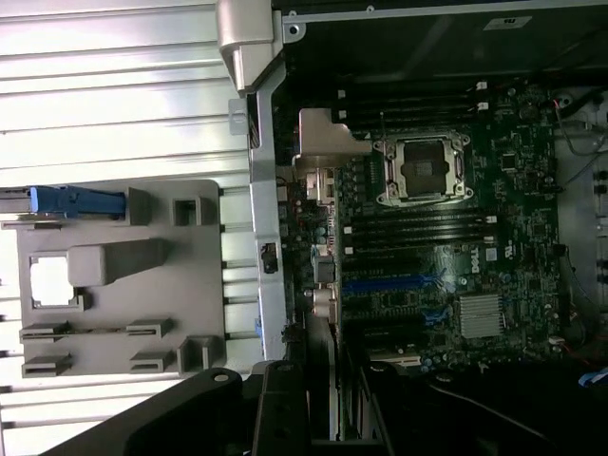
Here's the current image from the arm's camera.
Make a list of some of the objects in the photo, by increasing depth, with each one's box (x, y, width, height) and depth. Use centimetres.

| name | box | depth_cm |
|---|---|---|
| blue plastic part | [30, 186, 96, 32] | 27.6 |
| blue plastic part | [422, 307, 27, 19] | 38.7 |
| silver heat sink | [460, 294, 43, 45] | 39.0 |
| blue plastic part | [342, 275, 95, 19] | 39.2 |
| white square chip | [485, 248, 13, 14] | 39.5 |
| green computer motherboard | [334, 98, 234, 273] | 39.6 |

